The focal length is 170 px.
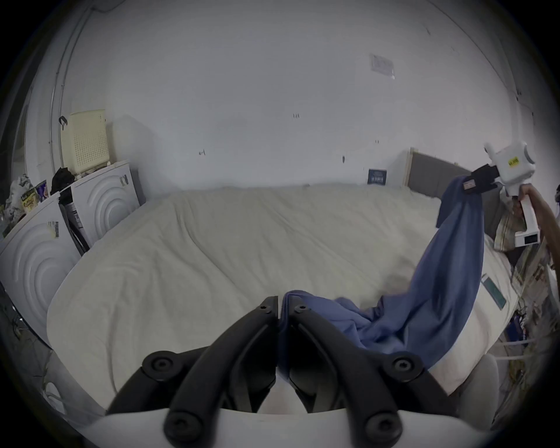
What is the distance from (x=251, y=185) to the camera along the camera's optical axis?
1.122 meters

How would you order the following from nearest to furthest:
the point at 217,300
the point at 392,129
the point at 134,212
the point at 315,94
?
the point at 217,300 → the point at 134,212 → the point at 315,94 → the point at 392,129

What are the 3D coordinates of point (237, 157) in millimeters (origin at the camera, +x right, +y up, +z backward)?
(-282, 447, -1023)

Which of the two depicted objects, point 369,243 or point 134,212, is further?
point 134,212

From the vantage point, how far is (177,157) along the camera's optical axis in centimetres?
98.3

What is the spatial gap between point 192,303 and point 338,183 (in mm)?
1143

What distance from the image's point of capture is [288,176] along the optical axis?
1.105 meters

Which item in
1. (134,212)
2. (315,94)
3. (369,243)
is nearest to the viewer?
(369,243)

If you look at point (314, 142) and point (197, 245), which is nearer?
point (197, 245)

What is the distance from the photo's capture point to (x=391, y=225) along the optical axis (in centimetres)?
58.1

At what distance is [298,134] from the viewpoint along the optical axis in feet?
3.197

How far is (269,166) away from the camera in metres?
1.066

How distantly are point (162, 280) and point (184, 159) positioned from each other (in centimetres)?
95.2

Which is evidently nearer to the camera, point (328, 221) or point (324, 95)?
point (328, 221)

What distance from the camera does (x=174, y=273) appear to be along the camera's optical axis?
0.383 m

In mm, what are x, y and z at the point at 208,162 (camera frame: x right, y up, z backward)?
(-491, 428, -1022)

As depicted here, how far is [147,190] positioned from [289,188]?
115.8 cm

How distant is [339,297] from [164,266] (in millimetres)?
477

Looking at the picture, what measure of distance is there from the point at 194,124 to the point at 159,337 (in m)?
1.163

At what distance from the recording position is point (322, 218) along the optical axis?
0.647 m

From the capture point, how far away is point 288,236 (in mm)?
534

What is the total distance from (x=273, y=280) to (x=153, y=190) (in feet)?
4.247

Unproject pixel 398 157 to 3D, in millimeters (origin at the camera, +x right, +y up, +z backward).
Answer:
(946, 539, -1041)
